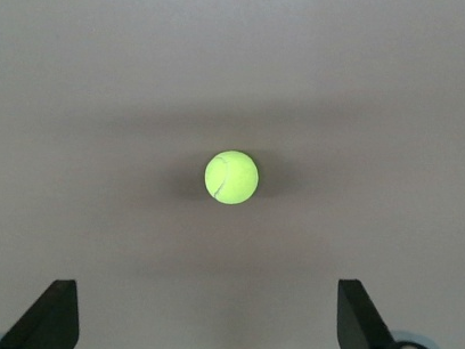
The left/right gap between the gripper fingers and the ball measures 0.4cm right.
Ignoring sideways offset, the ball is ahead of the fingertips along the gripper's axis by 34.3cm.
